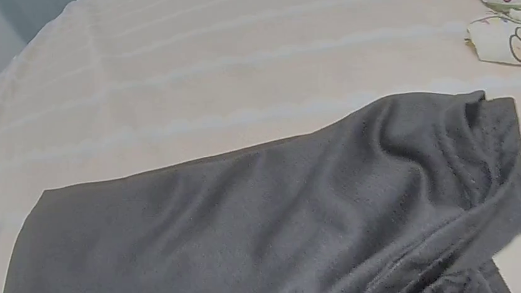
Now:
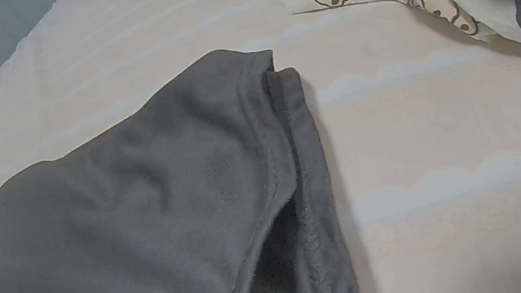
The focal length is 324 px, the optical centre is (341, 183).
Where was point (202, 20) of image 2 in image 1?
[349, 33]
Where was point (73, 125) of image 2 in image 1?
[170, 122]
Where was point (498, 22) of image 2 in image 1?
out of view
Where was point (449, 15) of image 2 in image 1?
out of view
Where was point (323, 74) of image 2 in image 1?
out of view
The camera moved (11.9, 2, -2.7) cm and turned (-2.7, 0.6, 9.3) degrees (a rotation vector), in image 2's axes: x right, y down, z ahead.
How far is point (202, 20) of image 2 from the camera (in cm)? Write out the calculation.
In image 1: (349, 33)
Lens distortion: too large to triangulate
Estimated depth: about 28.3 cm
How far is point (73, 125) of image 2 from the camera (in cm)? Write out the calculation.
In image 1: (170, 122)
Lens distortion: too large to triangulate
Estimated depth: about 26.2 cm
